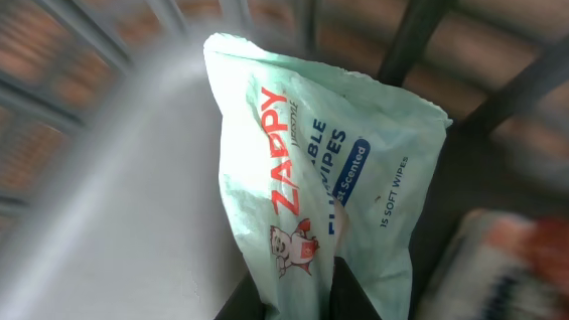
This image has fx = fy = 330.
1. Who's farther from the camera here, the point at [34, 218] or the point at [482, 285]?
The point at [34, 218] is the more distant one.
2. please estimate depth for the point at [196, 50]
Its depth is about 15.0 centimeters.
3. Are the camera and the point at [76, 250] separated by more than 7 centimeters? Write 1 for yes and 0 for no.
1
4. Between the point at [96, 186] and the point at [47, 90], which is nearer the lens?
The point at [47, 90] is closer to the camera.
